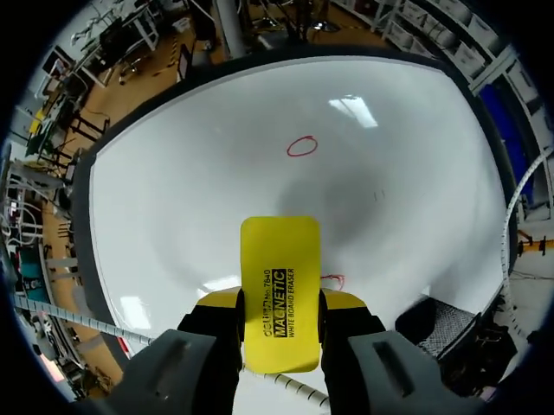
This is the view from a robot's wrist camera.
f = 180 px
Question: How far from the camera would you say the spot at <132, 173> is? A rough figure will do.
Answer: 20 centimetres

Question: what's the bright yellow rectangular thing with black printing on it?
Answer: it's a magnetic whiteboard eraser.

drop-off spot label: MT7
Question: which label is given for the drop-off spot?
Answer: the drop-off spot is labelled MT7.

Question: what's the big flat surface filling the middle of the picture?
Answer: it's a whiteboard.

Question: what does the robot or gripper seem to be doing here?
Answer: wiping marks off a whiteboard

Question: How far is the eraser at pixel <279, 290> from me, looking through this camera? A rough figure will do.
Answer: 9 centimetres

